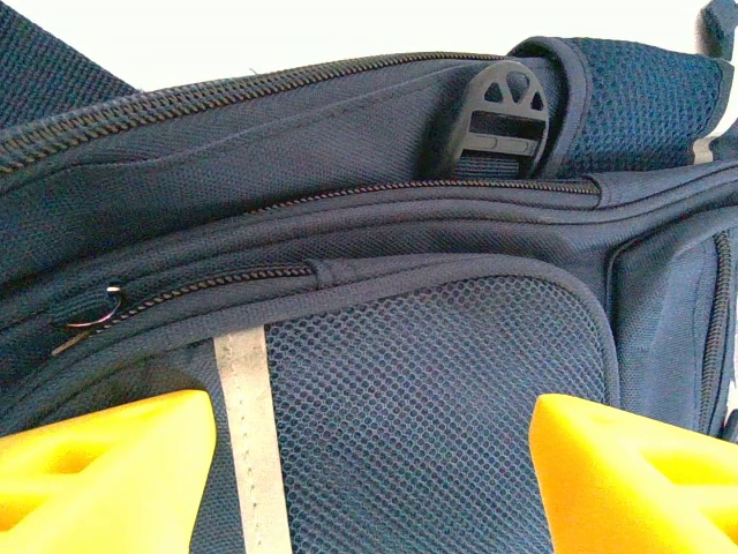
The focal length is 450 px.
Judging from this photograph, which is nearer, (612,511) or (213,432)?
(612,511)

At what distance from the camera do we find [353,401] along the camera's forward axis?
9.5 cm

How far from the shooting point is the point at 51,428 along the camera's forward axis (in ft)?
0.242

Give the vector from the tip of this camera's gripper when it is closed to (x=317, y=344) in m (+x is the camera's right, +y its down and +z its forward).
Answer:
(-0.011, -0.016, -0.002)

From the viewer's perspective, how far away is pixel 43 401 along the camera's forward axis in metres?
0.085

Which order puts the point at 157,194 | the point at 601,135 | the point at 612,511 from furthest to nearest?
the point at 601,135 → the point at 157,194 → the point at 612,511

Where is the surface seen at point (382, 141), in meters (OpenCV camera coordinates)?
(0.004, -0.033, 0.110)

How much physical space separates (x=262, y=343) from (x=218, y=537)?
0.137ft

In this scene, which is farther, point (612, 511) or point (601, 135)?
point (601, 135)

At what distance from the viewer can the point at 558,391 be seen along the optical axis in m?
0.114

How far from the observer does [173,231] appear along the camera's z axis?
9.5 cm

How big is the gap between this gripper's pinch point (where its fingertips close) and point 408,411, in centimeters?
0.9

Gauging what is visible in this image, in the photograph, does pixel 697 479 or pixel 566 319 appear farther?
pixel 566 319

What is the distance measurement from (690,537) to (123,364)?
91 millimetres

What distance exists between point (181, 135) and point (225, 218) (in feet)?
0.061

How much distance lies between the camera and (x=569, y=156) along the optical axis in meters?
0.125

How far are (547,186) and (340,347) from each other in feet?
0.221

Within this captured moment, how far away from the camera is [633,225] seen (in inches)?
5.04

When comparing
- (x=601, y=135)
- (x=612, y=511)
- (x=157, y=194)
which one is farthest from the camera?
(x=601, y=135)

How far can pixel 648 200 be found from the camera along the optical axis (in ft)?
0.425

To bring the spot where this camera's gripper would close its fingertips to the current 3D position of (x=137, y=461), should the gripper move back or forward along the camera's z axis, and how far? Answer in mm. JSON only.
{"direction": "back", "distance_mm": 28}

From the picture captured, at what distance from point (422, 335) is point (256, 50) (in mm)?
84

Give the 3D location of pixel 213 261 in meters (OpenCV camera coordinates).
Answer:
(-0.031, -0.003, 0.092)

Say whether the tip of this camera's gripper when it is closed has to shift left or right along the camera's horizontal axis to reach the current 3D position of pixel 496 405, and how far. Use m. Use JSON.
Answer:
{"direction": "right", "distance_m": 0.030}

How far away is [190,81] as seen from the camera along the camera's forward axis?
4.32 inches

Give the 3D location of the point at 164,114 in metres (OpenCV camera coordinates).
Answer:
(-0.041, -0.032, 0.090)

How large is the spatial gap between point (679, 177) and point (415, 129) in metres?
0.087
